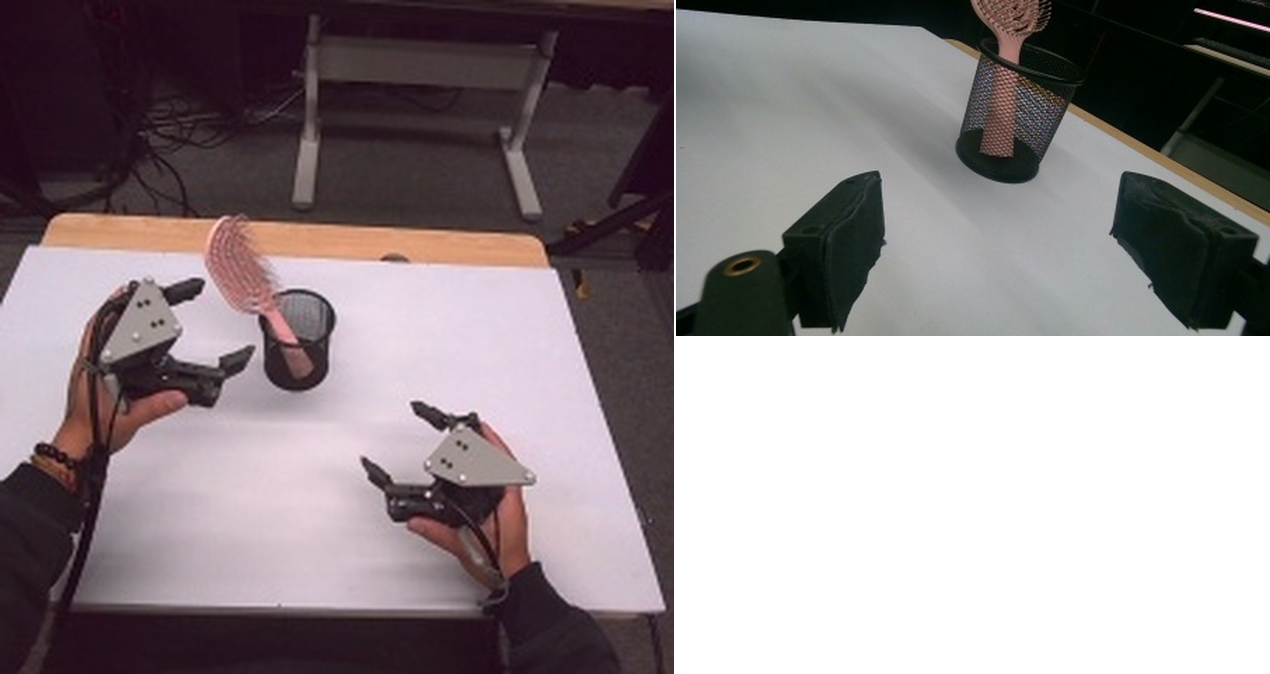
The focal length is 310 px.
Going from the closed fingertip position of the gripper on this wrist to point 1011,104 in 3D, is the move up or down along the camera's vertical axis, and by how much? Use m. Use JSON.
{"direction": "up", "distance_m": 0.057}

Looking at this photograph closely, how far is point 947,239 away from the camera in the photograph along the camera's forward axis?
0.199m

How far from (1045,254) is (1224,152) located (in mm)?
1582

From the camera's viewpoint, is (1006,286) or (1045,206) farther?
(1045,206)

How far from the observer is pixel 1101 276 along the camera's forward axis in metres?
0.205

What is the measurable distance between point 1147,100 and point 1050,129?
1.471m

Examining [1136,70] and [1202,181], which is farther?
[1136,70]

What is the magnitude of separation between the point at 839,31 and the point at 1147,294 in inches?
20.64

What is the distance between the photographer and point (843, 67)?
376mm

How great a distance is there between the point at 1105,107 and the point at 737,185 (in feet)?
5.533

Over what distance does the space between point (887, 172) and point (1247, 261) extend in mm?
215

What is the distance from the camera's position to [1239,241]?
0.060 meters

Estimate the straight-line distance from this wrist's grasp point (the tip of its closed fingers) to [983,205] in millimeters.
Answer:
125

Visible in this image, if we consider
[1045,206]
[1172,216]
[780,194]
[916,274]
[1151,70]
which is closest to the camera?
[1172,216]

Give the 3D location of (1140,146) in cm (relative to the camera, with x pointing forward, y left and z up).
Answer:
(46.1, -25.7, 3.5)

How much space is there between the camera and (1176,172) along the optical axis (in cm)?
41.3

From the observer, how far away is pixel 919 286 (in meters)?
0.168

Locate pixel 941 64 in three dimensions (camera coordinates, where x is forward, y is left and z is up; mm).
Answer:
(476, 47, 163)

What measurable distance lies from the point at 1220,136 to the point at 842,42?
1.642 meters

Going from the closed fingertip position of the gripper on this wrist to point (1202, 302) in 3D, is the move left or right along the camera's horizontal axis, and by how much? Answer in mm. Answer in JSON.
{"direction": "right", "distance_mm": 40}

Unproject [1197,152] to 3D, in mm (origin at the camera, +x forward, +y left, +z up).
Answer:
(1401, -1051, 80)

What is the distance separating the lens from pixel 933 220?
0.687ft

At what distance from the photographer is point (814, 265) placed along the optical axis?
6.1 centimetres

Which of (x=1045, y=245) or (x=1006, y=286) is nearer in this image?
(x=1006, y=286)

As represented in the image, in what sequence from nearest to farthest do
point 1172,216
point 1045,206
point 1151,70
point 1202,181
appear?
point 1172,216, point 1045,206, point 1202,181, point 1151,70

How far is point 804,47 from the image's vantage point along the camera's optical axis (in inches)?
15.58

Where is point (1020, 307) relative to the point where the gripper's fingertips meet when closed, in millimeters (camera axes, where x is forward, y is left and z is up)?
(61, -19, -71)
